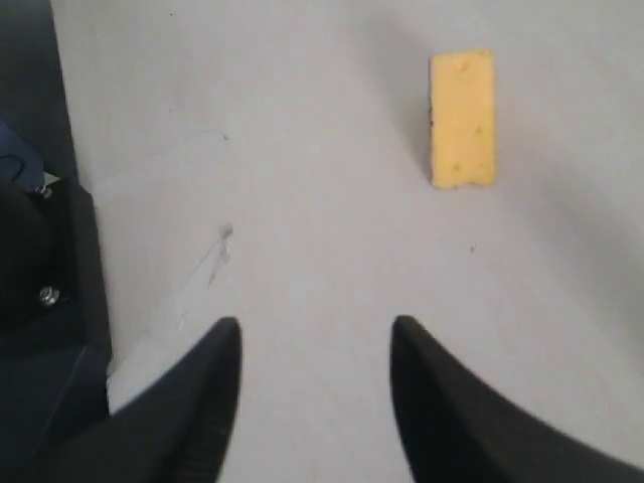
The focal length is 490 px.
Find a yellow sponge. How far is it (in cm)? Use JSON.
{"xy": [462, 120], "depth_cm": 26.4}
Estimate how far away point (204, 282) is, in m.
0.30
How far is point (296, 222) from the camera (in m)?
0.30
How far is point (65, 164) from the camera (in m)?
0.41
